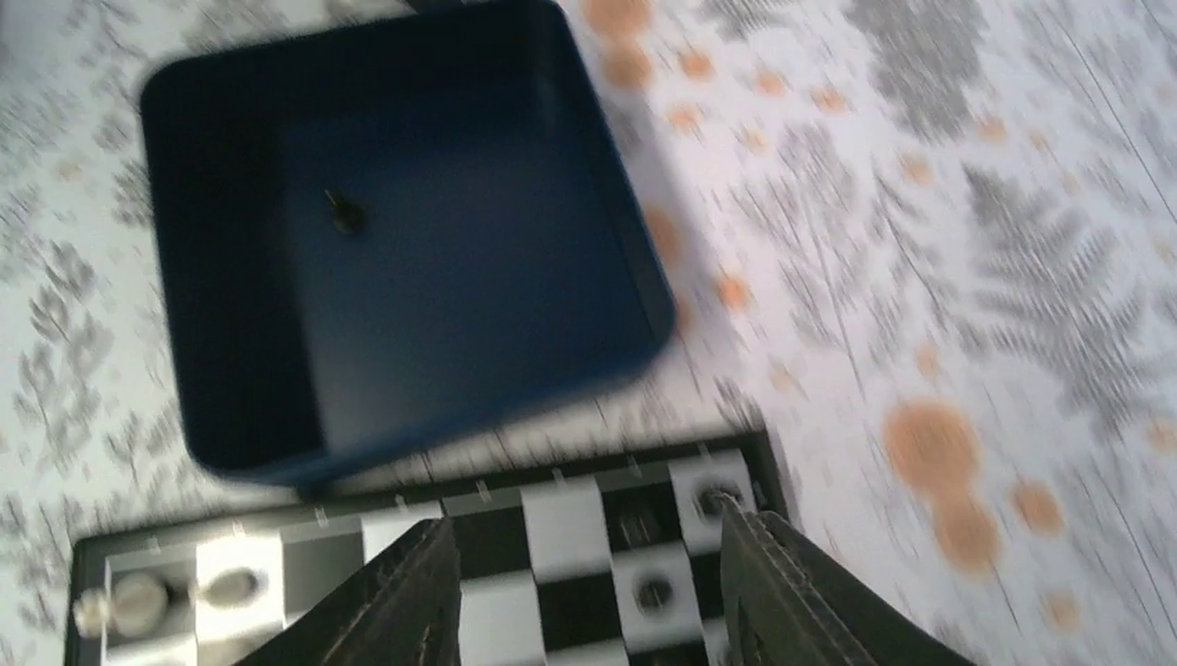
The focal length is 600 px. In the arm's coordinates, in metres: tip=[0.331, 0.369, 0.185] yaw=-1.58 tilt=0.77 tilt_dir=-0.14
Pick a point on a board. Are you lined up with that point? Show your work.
Board: pixel (586, 534)
Going straight down, the gripper lands at: (560, 541)
Offset right in the picture ≈ 0.011 m
Offset up in the picture ≈ 0.002 m
Picture right, in the arm's axes = (cos(yaw), sin(yaw)) = (cos(-1.58), sin(-1.58)) = (-0.009, -1.000)
Picture up, in the arm's axes = (-sin(yaw), cos(yaw)) = (1.000, -0.009)
Move = offset right × picture right + offset up × picture up = 0.011 × (-0.009, -1.000) + 0.002 × (1.000, -0.009) = (0.002, -0.011) m
New position = tip + move = (0.331, 0.369) + (0.002, -0.011) = (0.333, 0.358) m
Length of the move = √(0.002² + (-0.011)²) = 0.011 m
Lined up (within 0.02 m)? 0.011 < 0.02, so yes
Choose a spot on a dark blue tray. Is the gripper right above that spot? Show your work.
Dark blue tray: pixel (378, 339)
Going straight down, the gripper lands at: (560, 541)
Offset right in the picture ≈ -0.085 m
Offset up in the picture ≈ 0.088 m
Picture right, in the arm's axes = (cos(yaw), sin(yaw)) = (cos(-1.58), sin(-1.58)) = (-0.009, -1.000)
Picture up, in the arm's axes = (-sin(yaw), cos(yaw)) = (1.000, -0.009)
Move = offset right × picture right + offset up × picture up = -0.085 × (-0.009, -1.000) + 0.088 × (1.000, -0.009) = (0.089, 0.084) m
New position = tip + move = (0.331, 0.369) + (0.089, 0.084) = (0.420, 0.453) m
Length of the move = √(0.089² + 0.084²) = 0.122 m
Lined up (within 0.02 m)? 0.122 ≥ 0.02, so no
